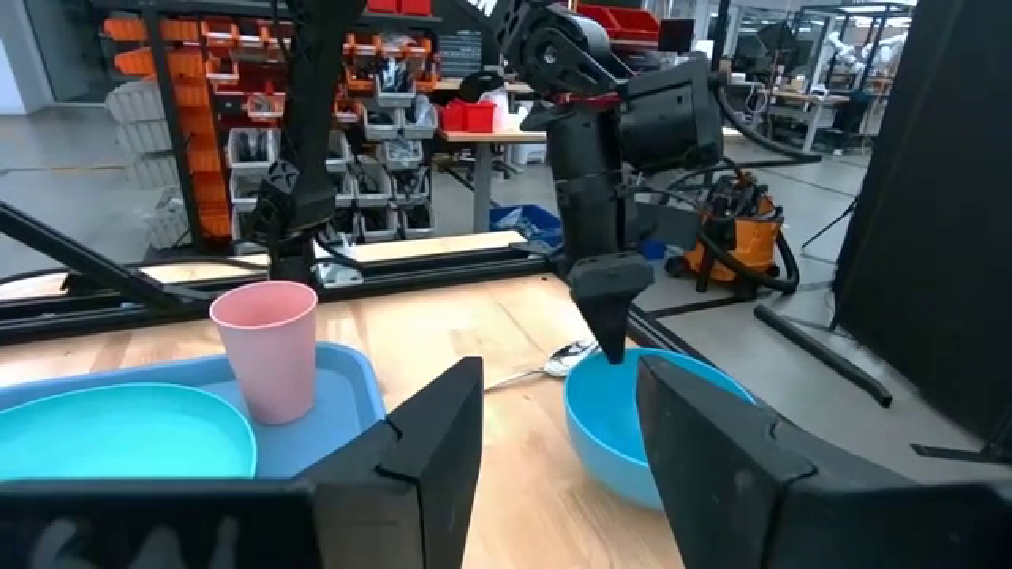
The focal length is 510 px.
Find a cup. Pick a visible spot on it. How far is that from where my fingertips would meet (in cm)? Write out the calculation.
Where the fingertips would meet: pixel (558, 374), depth ≈ 10.9 cm
Cup: pixel (264, 310), depth ≈ 45.2 cm
Ahead = object depth - fingertip depth = 45.2 - 10.9 = 34.3 cm
Right of the fingertips ≈ -22.7 cm
Down from the fingertips ≈ 0.2 cm
Distance = √(ahead² + right² + down²) = √(34.3² + (-22.7)² + 0.2²) = 41.1 cm
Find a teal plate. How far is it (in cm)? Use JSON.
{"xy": [138, 429], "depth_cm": 41.1}
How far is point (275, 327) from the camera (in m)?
0.398
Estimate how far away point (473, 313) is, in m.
0.648
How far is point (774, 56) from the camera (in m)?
4.875
